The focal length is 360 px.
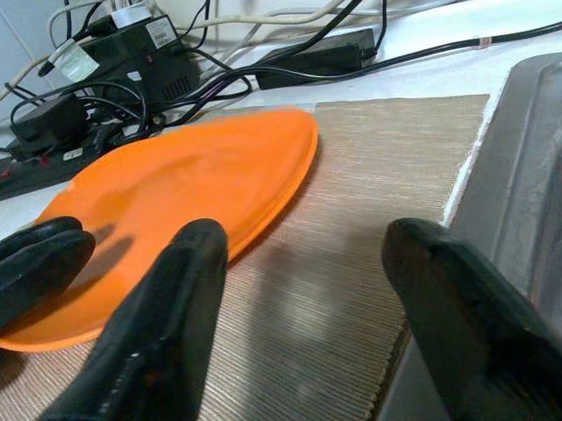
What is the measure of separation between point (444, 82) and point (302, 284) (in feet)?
0.749

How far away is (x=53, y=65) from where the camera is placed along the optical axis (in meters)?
0.483

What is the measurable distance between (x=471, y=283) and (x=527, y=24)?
34.6 cm

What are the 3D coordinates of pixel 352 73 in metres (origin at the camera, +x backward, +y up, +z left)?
(-0.364, 0.136, -0.075)

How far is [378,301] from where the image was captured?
137mm

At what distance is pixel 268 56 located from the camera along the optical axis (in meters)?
0.429

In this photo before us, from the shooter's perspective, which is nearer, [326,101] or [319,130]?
[319,130]

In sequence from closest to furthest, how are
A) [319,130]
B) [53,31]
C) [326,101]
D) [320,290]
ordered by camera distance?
[320,290] → [319,130] → [326,101] → [53,31]

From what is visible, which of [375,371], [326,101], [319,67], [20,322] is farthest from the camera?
[319,67]

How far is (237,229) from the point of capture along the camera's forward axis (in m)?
0.195

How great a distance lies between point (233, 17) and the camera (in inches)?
18.37

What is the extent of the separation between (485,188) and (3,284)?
23.5 cm

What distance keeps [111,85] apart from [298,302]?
0.379 meters

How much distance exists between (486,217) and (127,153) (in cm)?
30.3

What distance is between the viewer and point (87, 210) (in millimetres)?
279

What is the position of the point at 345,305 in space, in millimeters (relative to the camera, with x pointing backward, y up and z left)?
(-140, -40, -26)

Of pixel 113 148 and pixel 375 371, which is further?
pixel 113 148

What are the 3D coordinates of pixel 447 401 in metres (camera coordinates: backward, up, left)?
(-0.072, -0.041, -0.034)

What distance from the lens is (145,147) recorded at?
33.4 cm

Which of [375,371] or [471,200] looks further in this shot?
[471,200]

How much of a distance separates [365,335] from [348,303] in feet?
0.054

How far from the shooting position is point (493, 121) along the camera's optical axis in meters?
0.220

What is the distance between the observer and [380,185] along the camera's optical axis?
200 mm
